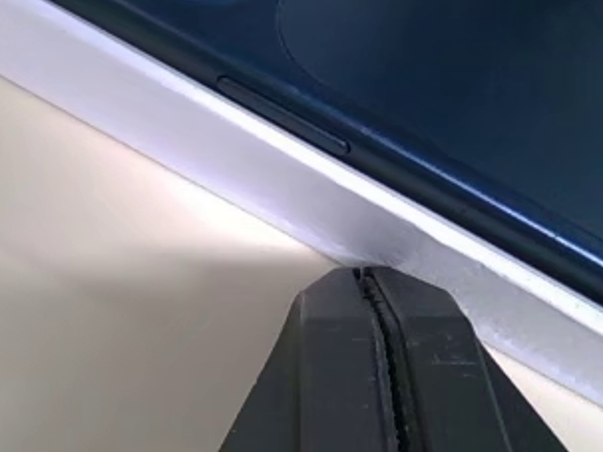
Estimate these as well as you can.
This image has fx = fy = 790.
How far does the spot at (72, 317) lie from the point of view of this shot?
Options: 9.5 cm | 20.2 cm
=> 9.5 cm
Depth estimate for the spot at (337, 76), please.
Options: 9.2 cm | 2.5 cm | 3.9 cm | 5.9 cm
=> 9.2 cm
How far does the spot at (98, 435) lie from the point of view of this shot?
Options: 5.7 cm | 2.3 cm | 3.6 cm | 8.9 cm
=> 8.9 cm
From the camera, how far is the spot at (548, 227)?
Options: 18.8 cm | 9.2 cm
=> 9.2 cm
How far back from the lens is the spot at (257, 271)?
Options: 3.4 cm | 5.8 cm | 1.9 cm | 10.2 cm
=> 10.2 cm
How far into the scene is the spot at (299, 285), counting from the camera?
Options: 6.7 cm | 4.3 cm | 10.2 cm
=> 10.2 cm
